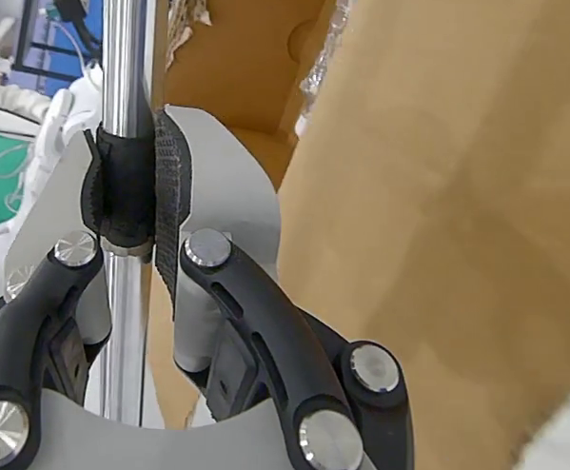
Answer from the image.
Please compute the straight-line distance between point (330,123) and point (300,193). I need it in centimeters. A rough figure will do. About 4 centimetres
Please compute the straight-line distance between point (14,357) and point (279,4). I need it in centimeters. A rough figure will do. About 45 centimetres
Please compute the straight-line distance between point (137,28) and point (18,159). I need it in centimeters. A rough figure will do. About 103 centimetres
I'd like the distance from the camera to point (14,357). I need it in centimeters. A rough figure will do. About 7 centimetres
